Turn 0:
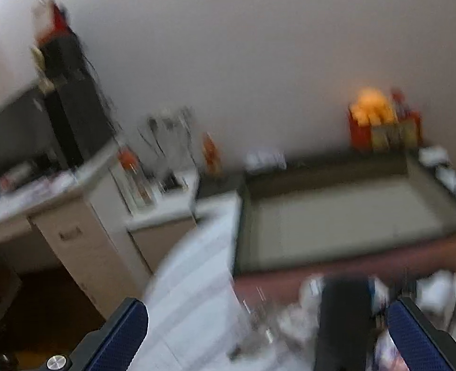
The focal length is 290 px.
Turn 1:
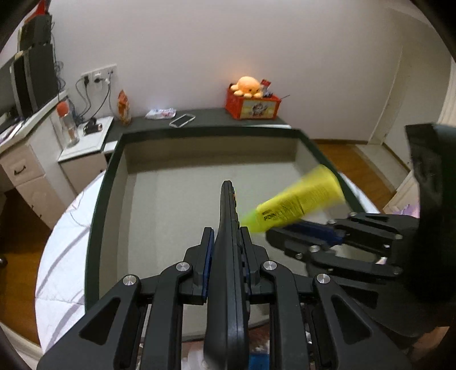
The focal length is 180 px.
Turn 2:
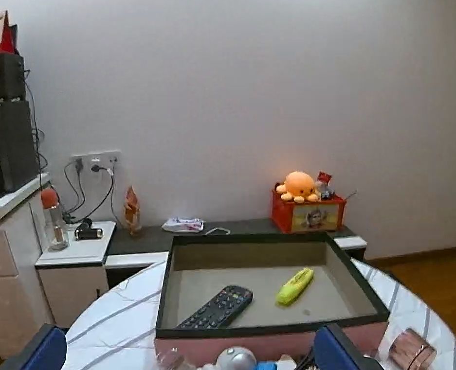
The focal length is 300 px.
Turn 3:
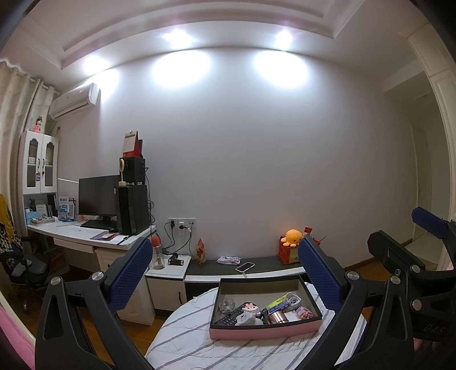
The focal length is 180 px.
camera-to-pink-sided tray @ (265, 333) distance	30.0 cm
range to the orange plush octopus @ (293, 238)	129.0 cm
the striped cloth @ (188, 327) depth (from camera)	35.2 cm
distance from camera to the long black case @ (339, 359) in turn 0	17.4 cm
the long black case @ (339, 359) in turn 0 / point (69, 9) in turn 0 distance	163.3 cm
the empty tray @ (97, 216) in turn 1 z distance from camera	12.3 cm
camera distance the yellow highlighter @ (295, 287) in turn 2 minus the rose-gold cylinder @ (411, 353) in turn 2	15.7 cm
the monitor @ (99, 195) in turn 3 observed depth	127.3 cm
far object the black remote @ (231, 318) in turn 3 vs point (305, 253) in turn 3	The black remote @ (231, 318) in turn 3
